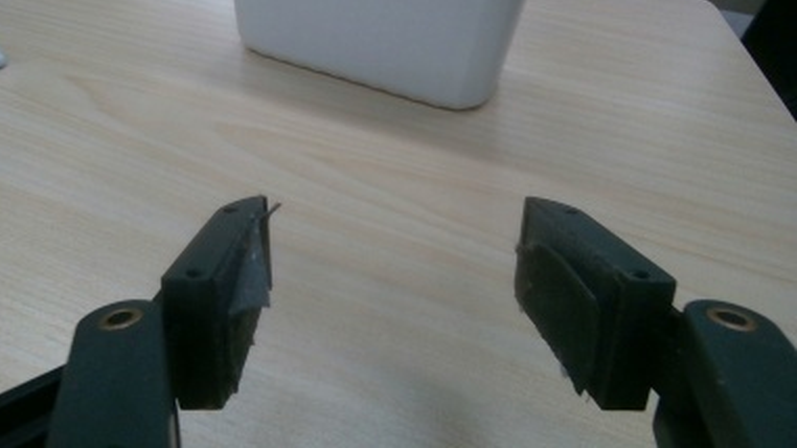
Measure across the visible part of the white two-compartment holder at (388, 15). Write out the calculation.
True span ≈ 14.1 cm
Edges: (239, 27), (515, 27)
Span in the image = 515 − 239 = 276 px
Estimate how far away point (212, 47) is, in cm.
25.9
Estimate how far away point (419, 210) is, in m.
0.173
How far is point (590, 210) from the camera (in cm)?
17.4
